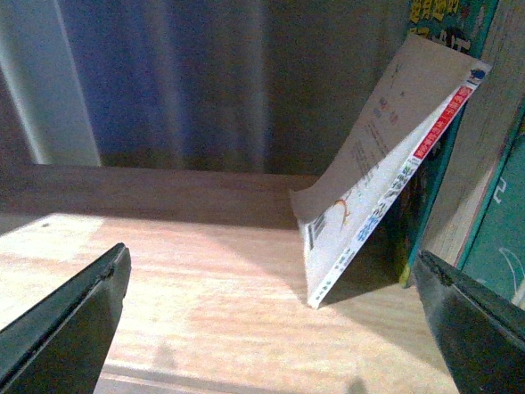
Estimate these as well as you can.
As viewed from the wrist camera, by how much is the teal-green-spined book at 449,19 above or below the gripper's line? Up by 4.7 centimeters
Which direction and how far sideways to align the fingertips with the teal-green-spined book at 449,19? Right by 13.5 centimeters
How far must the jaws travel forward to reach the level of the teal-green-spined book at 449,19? 18.7 centimeters
